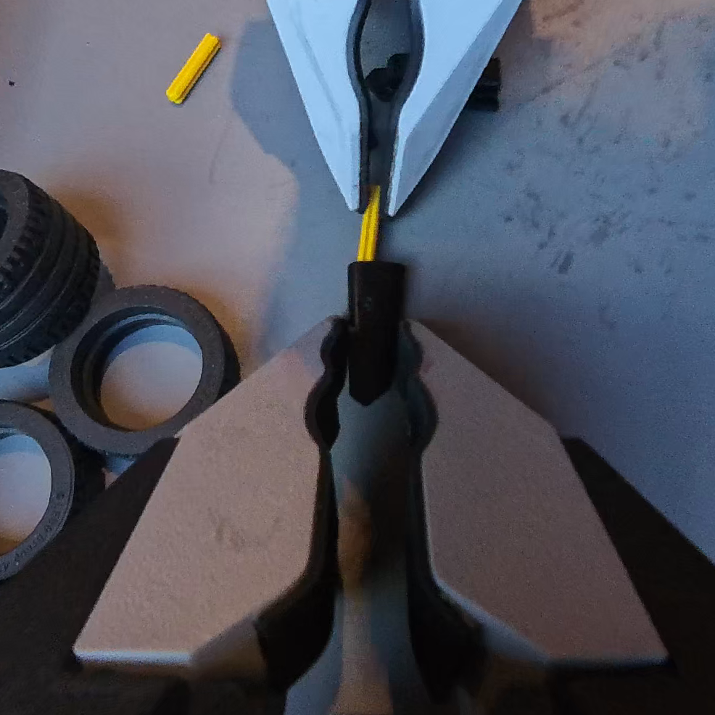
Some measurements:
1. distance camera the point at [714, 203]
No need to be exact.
16 cm.
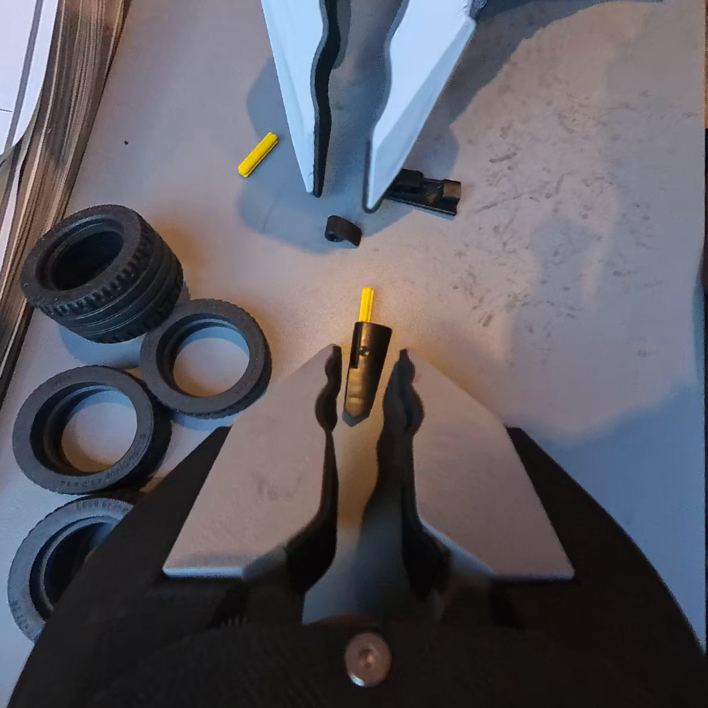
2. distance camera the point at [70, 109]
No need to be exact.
16 cm.
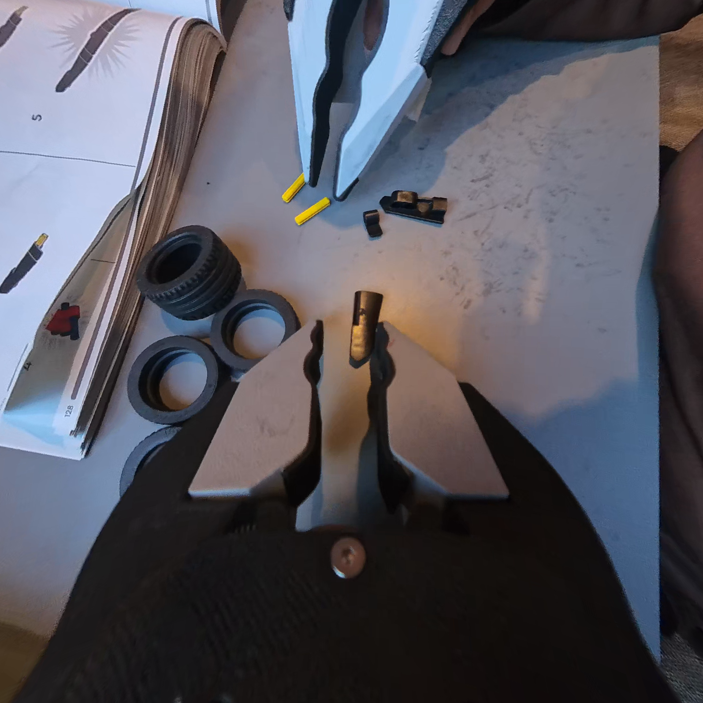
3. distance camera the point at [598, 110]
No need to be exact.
19 cm.
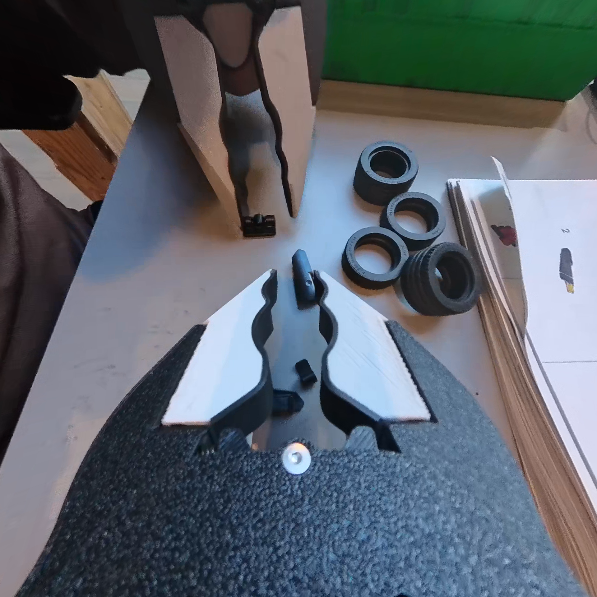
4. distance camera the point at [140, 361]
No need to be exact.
15 cm.
